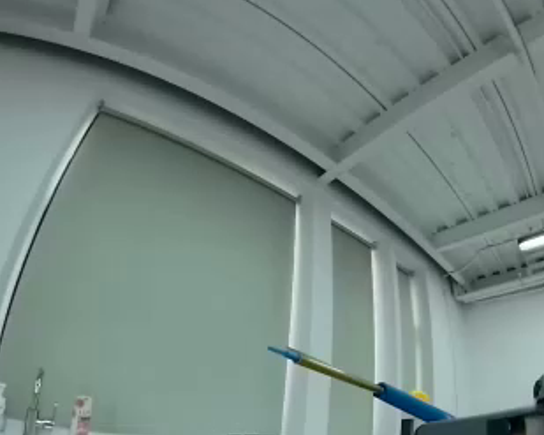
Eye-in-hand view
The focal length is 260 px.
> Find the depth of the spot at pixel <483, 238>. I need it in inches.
It's about 101.7 inches away.
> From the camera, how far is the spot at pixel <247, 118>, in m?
Looks like 1.808 meters.
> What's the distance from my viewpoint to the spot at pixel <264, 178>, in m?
2.031 meters.
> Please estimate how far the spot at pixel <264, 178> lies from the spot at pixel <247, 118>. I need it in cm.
~44.0 centimeters
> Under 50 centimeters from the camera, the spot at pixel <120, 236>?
No.
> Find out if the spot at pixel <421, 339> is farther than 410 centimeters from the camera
No.
